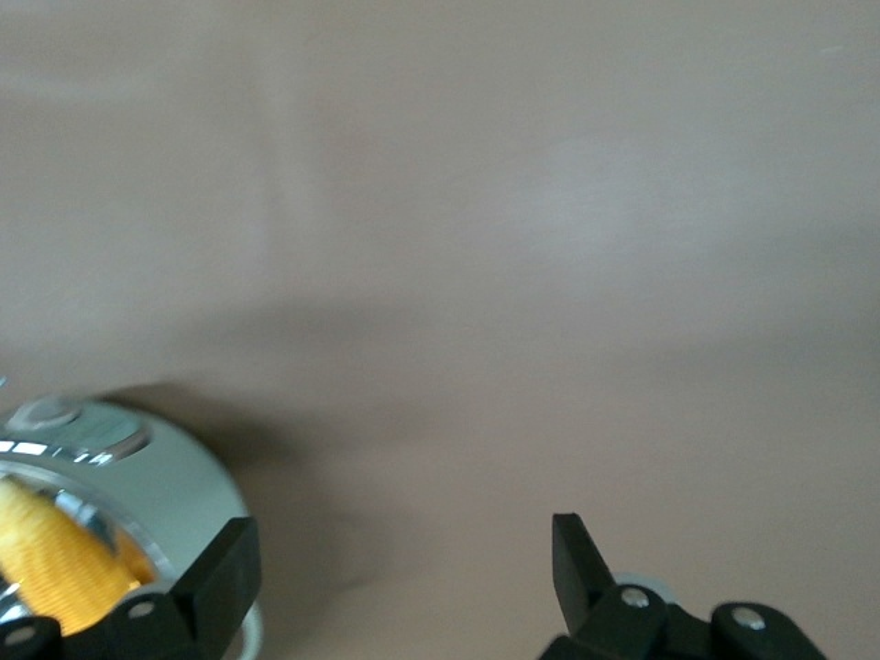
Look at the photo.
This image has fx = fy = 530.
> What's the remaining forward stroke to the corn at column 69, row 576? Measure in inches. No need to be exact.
The axial distance from the jaws to the corn at column 69, row 576 is 7 inches.
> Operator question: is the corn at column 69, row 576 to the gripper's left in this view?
yes
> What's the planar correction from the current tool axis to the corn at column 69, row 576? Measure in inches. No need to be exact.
The in-plane displacement from the gripper axis to the corn at column 69, row 576 amounts to 10 inches left and 5 inches down.
